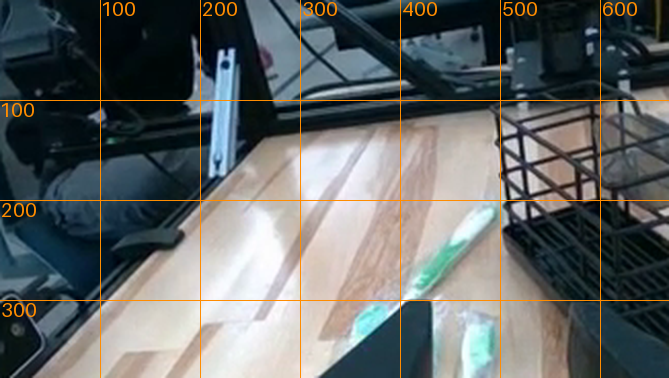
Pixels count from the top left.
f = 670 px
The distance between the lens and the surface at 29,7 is 821mm.
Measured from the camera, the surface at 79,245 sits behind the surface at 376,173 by 861mm.
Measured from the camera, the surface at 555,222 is 395mm away.
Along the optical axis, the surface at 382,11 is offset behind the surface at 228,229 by 543mm.
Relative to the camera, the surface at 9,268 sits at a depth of 1686mm.
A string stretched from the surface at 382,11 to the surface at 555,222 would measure 803mm.
